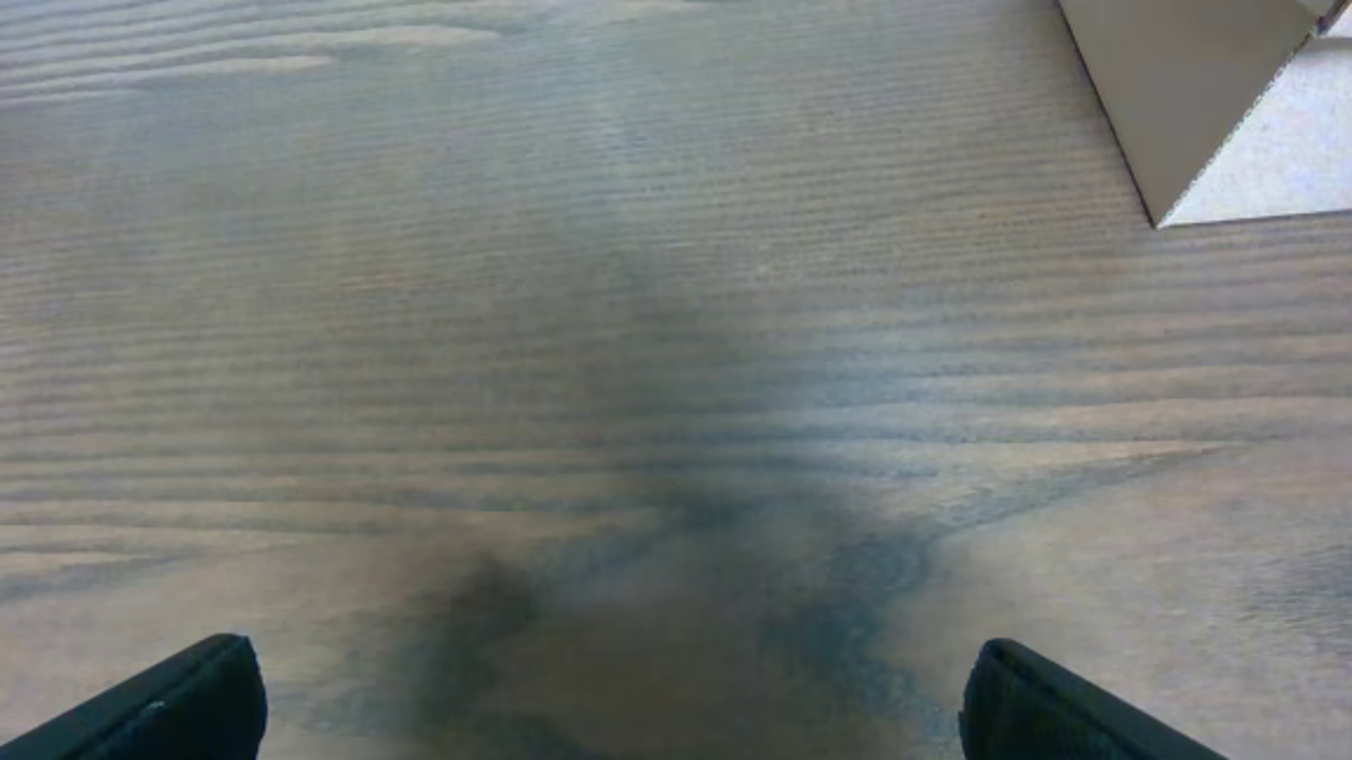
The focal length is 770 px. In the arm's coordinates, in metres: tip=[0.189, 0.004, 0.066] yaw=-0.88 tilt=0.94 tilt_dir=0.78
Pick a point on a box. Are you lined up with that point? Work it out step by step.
Box: pixel (1219, 59)
Where the gripper would land if lowered vertically: (643, 730)
Offset right in the image: about 0.139 m
Offset up in the image: about 0.140 m
Image right, in the arm's axes = (cos(yaw), sin(yaw)) = (cos(-0.88), sin(-0.88)) = (0.637, -0.771)
Image up, in the arm's axes = (-sin(yaw), cos(yaw)) = (0.771, 0.637)
Move = offset right * image right + offset up * image up = 0.139 * (0.637, -0.771) + 0.140 * (0.771, 0.637) = (0.196, -0.018) m
Target = tip + move = (0.189, 0.004) + (0.196, -0.018) = (0.385, -0.014) m
Length of the move = sqrt(0.196^2 + (-0.018)^2) = 0.197 m
Lined up (within 0.02 m)? 0.197 >= 0.02, so no
